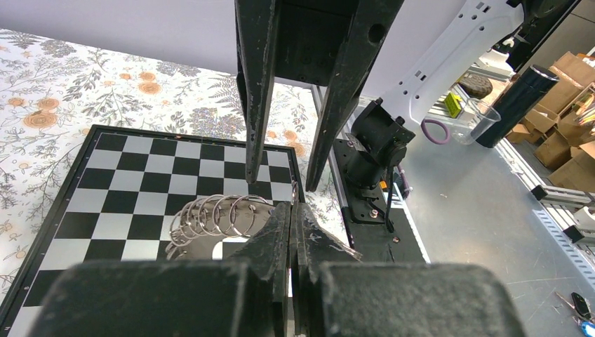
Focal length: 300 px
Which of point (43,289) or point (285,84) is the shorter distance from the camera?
Point (43,289)
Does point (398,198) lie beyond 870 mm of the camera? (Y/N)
N
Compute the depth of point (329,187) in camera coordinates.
530 mm
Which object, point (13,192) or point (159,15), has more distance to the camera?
Point (159,15)
